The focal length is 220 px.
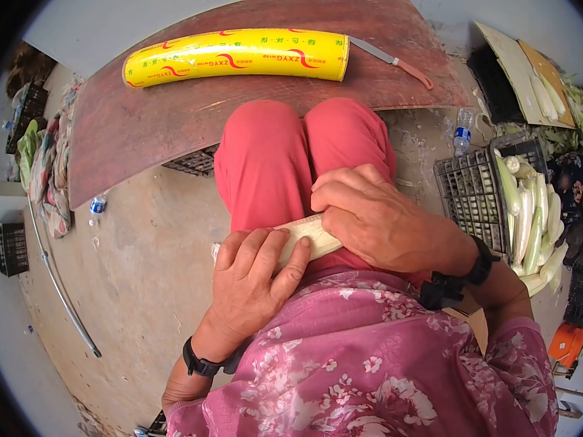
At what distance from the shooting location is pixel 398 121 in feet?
2.034

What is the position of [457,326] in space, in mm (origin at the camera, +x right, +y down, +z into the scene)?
(173, 113, 166)

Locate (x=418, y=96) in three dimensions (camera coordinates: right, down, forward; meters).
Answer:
(0.238, -0.239, 0.334)

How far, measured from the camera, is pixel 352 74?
338mm

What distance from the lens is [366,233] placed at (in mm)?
167

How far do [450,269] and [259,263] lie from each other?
0.599ft

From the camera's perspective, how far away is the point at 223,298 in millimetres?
218

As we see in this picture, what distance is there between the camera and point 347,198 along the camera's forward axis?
18.5cm

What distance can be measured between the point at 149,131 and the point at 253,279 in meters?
0.363

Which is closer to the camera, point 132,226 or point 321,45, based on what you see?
point 321,45

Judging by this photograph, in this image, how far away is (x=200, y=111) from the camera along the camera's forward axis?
34.7 centimetres

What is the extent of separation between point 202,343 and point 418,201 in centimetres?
67.5

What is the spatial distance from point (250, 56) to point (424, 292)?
400 mm

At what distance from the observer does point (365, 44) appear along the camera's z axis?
0.333 m

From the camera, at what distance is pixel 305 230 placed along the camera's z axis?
24.0cm

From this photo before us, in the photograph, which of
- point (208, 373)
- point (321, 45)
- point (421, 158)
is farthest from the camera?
point (421, 158)

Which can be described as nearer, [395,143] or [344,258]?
[344,258]

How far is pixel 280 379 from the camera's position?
16.7 centimetres

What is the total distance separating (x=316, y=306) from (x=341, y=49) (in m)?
0.350

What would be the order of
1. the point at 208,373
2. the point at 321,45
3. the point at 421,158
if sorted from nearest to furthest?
the point at 208,373 → the point at 321,45 → the point at 421,158

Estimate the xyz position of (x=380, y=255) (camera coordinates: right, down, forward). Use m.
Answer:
(0.072, 0.030, 0.171)

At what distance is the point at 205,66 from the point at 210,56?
1.9 cm
